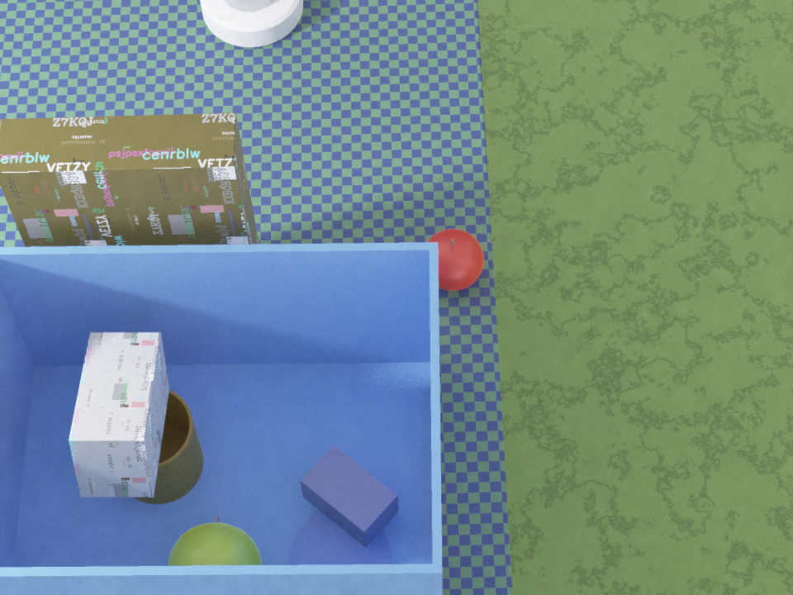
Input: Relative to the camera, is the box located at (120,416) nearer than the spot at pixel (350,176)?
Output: Yes.
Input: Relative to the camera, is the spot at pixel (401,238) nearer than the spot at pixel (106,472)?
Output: No.
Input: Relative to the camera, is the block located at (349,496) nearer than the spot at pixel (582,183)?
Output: Yes.
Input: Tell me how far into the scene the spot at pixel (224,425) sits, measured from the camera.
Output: 1.70 meters.
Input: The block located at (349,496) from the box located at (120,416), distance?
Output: 0.24 meters.
